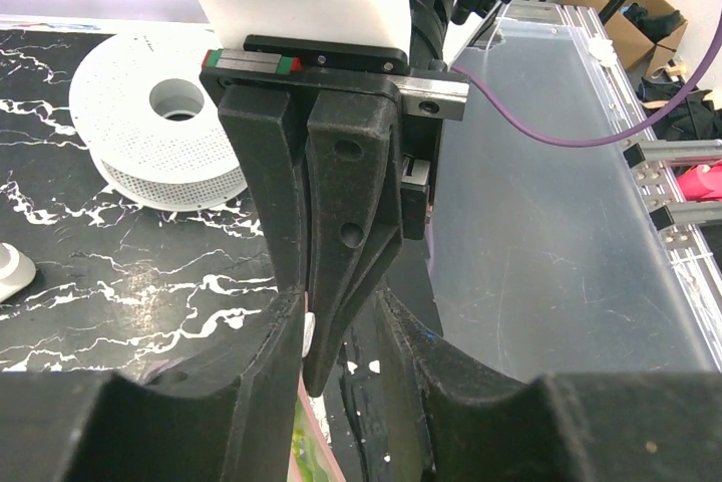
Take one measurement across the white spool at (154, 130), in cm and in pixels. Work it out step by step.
True span ~ 19.6 cm
Edge pixels: (133, 33), (172, 211)
Span in the image = sqrt((172 - 133)**2 + (211 - 33)**2) = 182 px
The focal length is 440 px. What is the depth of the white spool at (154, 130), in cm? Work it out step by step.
Distance from the camera = focal length * true span / span in the image = 440 * 19.6 / 182 = 47.4 cm
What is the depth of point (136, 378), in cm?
40.6
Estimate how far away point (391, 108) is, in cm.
11.7
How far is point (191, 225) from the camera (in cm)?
47.3
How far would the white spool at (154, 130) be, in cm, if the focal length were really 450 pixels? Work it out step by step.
Distance from the camera = focal length * true span / span in the image = 450 * 19.6 / 182 = 48.5 cm
